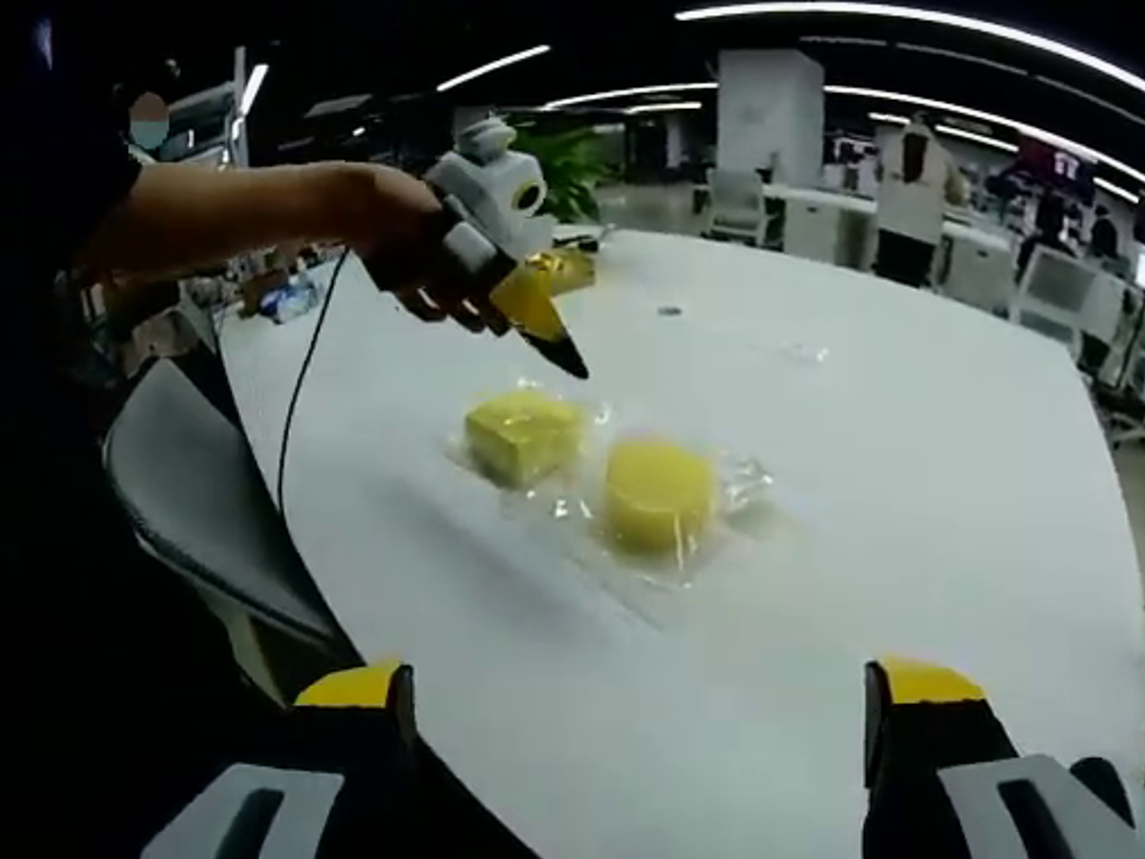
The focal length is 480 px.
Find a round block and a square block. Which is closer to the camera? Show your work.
Round block: at (659, 492), depth ≈ 31.8 cm
Square block: at (521, 434), depth ≈ 37.7 cm
Comparison: 31.8 < 37.7
Closer: round block
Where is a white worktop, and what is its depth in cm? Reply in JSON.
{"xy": [904, 515], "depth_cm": 34.4}
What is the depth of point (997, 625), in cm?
24.7
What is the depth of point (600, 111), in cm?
472.6
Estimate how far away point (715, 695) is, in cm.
23.7
